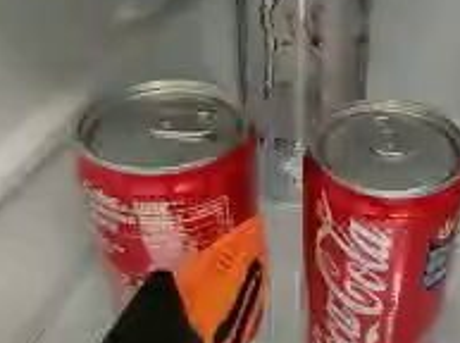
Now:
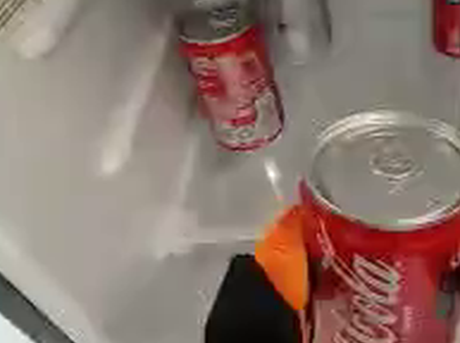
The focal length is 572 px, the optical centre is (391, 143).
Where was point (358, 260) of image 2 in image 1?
moved
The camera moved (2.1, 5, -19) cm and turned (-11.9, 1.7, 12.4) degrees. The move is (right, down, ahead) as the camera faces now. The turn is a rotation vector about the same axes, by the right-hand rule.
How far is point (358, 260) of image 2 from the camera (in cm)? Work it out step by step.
Same point in image 1: it moved, so can't triangulate
Estimated depth ≈ 12.7 cm
